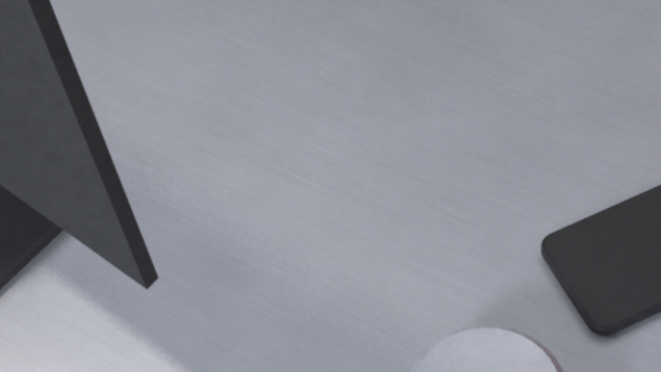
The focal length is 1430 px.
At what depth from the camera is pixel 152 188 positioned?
878mm

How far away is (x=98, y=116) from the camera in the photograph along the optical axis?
91.6 centimetres

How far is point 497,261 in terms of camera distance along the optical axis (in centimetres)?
82.1

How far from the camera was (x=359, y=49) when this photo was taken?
92.5cm

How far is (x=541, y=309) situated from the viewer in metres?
0.800

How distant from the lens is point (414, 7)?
37.05 inches

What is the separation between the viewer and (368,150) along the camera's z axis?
2.879ft

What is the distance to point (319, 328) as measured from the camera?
80.8 centimetres
